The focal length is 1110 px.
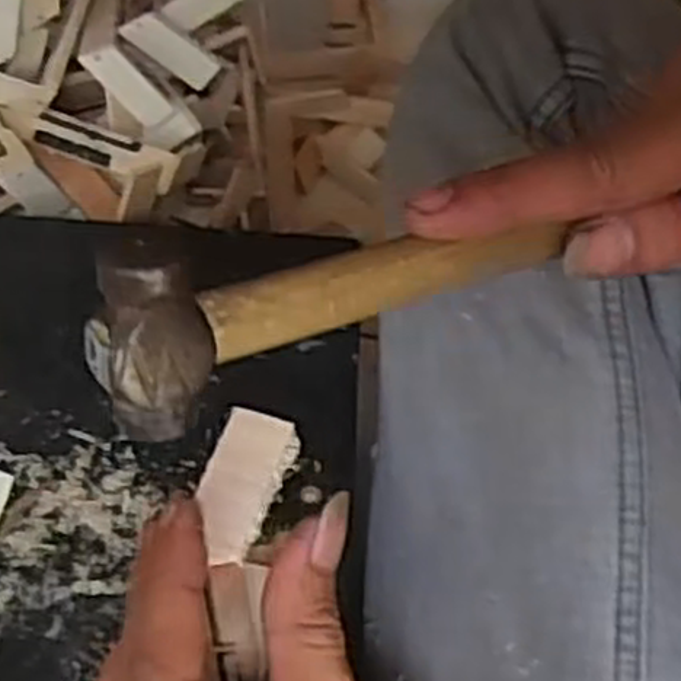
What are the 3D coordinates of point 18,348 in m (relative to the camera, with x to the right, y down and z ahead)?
(-0.134, 0.003, 0.453)

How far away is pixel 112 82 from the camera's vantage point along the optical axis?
0.53 m

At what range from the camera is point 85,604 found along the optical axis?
0.39 meters

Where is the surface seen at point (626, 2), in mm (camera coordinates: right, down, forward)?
(114, -136, 457)

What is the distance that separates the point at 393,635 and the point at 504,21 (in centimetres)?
24.7

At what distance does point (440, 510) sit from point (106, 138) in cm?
24.8

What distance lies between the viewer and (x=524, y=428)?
16.68 inches

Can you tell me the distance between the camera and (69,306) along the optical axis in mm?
465

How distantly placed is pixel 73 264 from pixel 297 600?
0.798 ft

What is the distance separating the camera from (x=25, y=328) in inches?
18.05

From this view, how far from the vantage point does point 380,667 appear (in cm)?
42.1

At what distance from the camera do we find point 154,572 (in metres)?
0.27

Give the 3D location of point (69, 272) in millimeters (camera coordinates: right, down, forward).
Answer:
(-118, -29, 474)

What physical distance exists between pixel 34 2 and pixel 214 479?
0.32m

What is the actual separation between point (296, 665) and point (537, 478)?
0.17 meters

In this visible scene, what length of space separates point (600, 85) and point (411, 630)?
0.736 ft

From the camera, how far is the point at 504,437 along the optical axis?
42.6cm

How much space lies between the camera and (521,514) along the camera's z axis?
1.363ft
